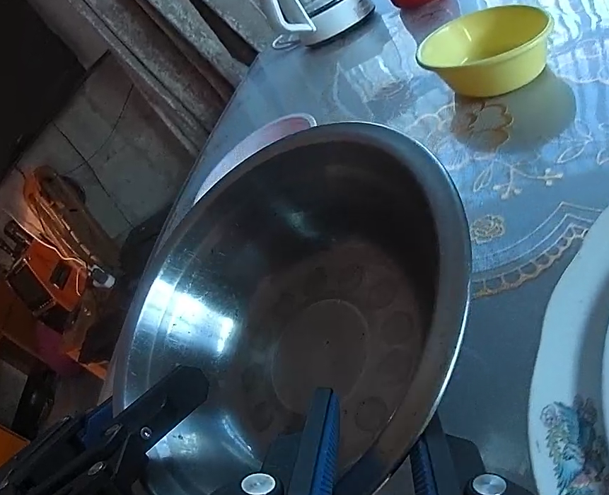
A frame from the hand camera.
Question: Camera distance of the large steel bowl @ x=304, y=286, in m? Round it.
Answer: 0.20 m.

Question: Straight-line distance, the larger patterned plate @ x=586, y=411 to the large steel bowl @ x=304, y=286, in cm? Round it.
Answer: 13 cm.

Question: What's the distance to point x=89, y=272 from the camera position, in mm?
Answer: 1828 mm.

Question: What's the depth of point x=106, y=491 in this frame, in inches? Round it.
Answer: 4 in.

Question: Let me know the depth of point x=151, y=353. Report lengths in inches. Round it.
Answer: 8 in.

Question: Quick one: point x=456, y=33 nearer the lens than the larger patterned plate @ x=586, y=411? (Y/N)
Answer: N.

